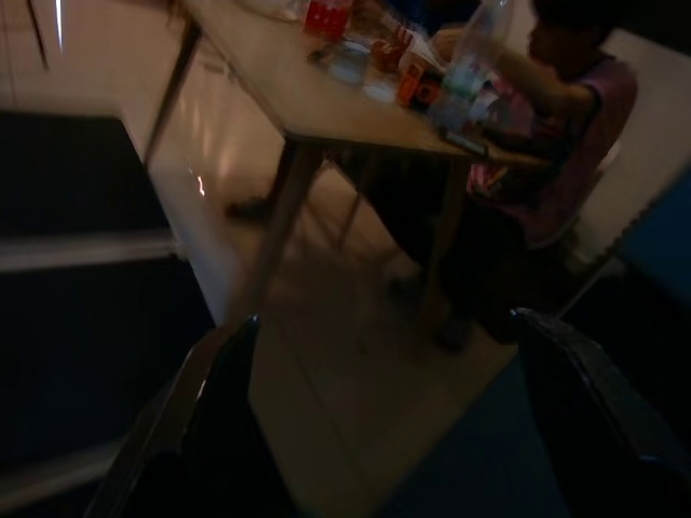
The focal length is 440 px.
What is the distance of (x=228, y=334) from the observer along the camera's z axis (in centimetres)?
9.2

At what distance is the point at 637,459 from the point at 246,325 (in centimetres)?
7.8

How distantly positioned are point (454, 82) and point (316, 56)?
0.33 m

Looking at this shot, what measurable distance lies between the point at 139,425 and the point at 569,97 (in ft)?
4.05

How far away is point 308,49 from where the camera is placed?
108.8 centimetres

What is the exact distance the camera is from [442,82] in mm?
997

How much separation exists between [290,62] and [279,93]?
0.19 metres

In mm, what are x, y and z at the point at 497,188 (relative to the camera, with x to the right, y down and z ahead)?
(434, -192, 1254)

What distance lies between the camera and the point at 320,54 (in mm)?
1031

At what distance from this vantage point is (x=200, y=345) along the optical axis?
89 mm

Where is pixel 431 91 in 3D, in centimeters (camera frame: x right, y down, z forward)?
(19.7, -38.3, 101.4)

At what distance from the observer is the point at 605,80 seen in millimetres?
1099

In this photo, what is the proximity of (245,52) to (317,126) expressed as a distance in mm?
284

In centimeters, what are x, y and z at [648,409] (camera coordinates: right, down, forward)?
(5.2, 2.7, 7.4)

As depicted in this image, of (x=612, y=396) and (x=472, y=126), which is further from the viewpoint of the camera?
(x=472, y=126)

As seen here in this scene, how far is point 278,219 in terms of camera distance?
0.94 m

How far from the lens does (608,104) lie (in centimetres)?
109.9

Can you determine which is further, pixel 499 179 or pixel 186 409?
pixel 499 179

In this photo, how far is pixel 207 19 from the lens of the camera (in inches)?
38.30

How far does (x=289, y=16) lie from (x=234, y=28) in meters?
0.27

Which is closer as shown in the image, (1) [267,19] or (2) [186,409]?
(2) [186,409]
